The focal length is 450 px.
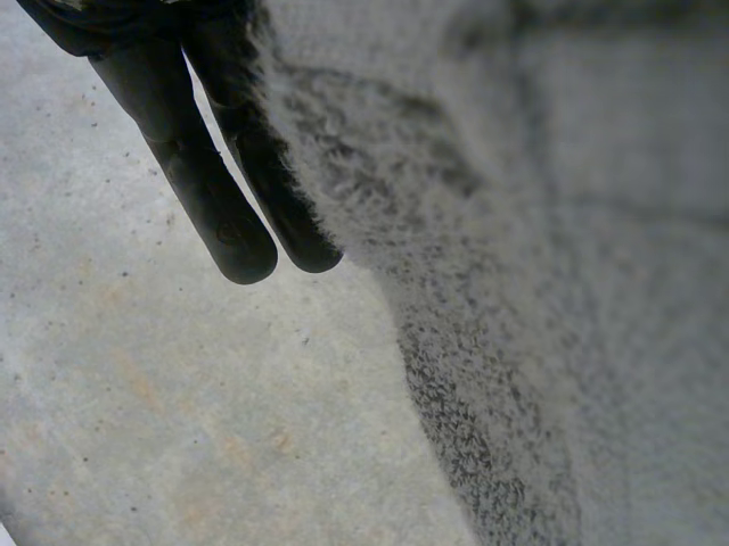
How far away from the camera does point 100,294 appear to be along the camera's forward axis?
0.651m

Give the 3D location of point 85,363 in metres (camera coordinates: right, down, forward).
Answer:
(-0.394, 0.122, 0.625)

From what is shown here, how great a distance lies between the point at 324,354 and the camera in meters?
0.656

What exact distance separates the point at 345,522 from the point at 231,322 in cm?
32.0

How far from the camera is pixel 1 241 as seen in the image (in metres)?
0.661

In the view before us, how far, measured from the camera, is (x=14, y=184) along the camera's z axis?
685 millimetres

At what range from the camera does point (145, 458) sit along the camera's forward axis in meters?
0.600

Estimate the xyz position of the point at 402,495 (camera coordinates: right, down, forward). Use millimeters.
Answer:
(51, 302, 613)

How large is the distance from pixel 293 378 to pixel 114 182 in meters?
0.417

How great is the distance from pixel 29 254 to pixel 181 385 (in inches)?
12.08

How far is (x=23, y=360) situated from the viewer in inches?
24.40

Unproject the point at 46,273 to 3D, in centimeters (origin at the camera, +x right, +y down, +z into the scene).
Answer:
(-47.1, -0.5, 65.3)

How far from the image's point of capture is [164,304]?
65.5cm

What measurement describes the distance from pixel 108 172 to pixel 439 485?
0.688 meters

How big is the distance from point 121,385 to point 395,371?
1.273ft

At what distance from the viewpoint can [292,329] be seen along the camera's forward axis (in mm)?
661

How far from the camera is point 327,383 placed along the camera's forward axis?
645 millimetres

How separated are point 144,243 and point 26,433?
11.76 inches
